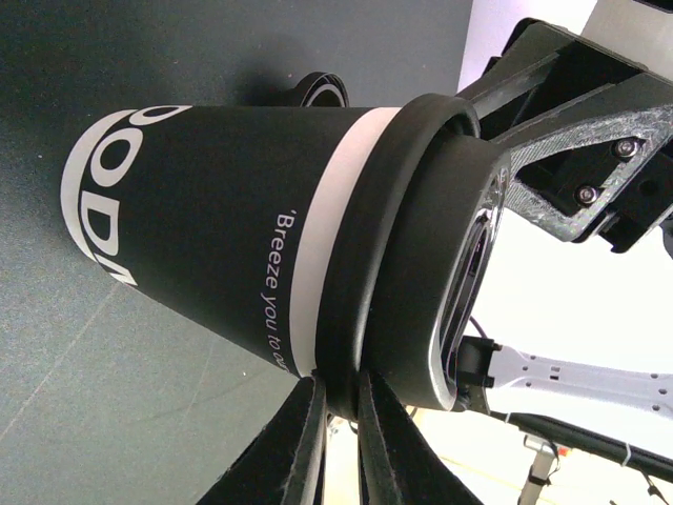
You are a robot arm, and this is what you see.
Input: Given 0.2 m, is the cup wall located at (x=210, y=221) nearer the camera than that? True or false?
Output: true
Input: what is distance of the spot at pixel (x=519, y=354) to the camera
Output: ~0.469 m
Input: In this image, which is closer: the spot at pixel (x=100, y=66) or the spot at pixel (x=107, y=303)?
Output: the spot at pixel (x=100, y=66)
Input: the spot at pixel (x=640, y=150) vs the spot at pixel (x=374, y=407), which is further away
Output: the spot at pixel (x=640, y=150)
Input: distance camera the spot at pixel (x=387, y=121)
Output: ~0.093 m
